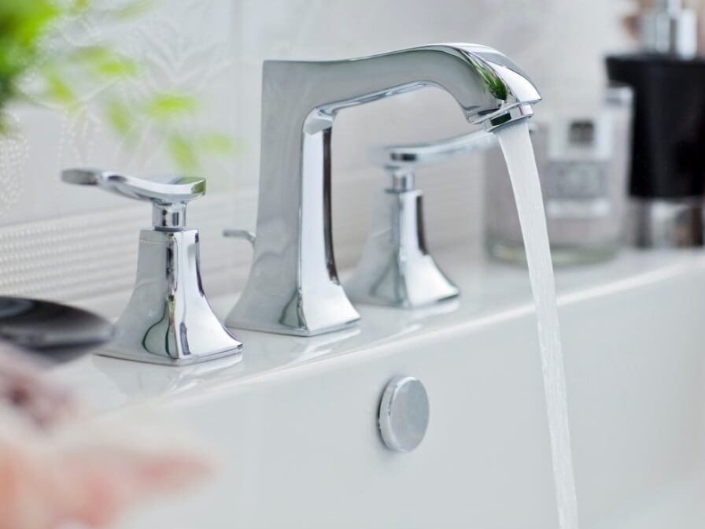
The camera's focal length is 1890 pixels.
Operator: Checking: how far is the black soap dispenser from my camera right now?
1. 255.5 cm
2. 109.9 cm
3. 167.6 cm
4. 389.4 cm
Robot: 2
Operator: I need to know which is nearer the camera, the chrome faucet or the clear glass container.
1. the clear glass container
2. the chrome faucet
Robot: 2
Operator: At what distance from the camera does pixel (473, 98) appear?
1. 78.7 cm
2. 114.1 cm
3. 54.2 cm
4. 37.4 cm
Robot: 1
